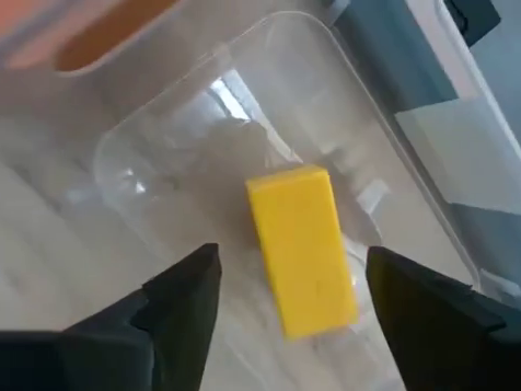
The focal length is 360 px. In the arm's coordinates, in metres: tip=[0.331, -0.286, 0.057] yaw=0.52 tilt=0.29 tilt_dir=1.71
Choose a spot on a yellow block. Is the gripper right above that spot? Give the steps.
Yellow block: pixel (292, 202)
Going straight down, the gripper lands at: (286, 247)
Error right in the picture ~ 0.002 m
Error up in the picture ~ 0.016 m
Picture right, in the arm's axes = (cos(yaw), sin(yaw)) = (cos(0.52), sin(0.52)) = (0.868, 0.497)
Picture up, in the arm's axes = (-sin(yaw), cos(yaw)) = (-0.497, 0.868)
Move = error right * picture right + error up * picture up = 0.002 * (0.868, 0.497) + 0.016 * (-0.497, 0.868) = (-0.006, 0.015) m
Goal = tip + move = (0.331, -0.286) + (-0.006, 0.015) = (0.325, -0.271) m
Length of the move = sqrt((-0.006)**2 + 0.015**2) = 0.016 m
Lined up (within 0.02 m)? 0.016 < 0.02, so yes
